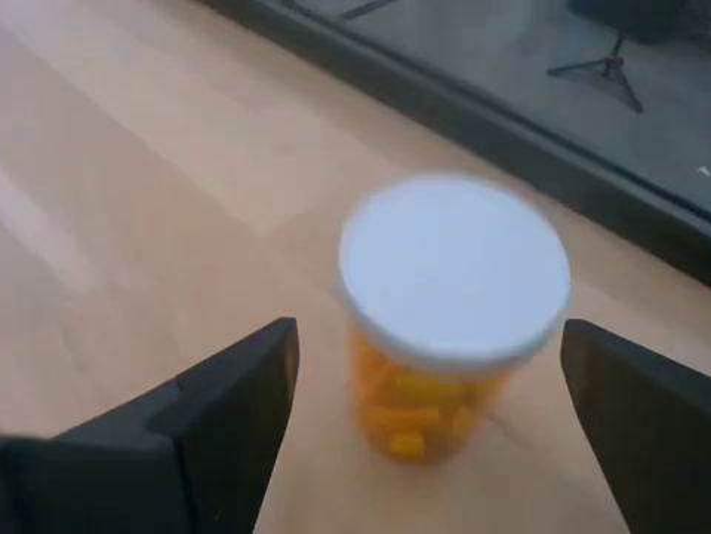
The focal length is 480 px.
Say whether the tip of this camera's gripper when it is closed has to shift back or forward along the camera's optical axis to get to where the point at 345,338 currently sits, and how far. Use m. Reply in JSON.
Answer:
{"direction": "forward", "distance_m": 0.045}

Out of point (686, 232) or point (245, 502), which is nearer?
point (245, 502)

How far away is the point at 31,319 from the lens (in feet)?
0.510

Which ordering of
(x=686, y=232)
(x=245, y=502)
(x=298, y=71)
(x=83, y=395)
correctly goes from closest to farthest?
1. (x=245, y=502)
2. (x=83, y=395)
3. (x=686, y=232)
4. (x=298, y=71)

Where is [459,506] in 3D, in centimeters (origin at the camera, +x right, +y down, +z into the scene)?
(2.7, 6.2, 12.2)

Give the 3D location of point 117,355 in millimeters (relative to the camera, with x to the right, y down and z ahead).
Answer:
(-70, 26, 148)

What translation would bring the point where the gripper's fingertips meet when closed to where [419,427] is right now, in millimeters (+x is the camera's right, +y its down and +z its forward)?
(-3, 21, 7)

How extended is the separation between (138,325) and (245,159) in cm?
8.5

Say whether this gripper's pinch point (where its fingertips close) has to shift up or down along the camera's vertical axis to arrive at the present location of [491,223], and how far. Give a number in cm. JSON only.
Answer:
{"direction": "up", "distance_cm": 2.7}

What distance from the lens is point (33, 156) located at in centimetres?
20.4

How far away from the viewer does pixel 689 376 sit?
7.2cm

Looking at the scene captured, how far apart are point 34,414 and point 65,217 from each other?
7.7cm

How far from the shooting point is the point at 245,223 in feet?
0.603

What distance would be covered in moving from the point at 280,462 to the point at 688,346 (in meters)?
0.136

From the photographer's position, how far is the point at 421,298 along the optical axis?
0.083 metres

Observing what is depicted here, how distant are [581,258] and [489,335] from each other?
11.8 cm

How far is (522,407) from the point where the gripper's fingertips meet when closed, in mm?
50

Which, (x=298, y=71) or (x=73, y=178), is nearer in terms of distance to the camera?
(x=73, y=178)

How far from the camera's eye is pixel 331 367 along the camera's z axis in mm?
147

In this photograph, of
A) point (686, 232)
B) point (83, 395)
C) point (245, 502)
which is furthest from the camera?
point (686, 232)

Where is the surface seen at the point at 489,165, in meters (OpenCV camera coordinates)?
(0.060, -0.045, 0.210)

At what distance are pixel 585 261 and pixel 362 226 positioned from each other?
0.391 feet

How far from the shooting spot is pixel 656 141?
4.755ft

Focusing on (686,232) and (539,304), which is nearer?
(539,304)

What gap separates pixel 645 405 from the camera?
0.245ft

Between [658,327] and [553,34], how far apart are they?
2.026 m

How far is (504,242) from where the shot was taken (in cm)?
9.1
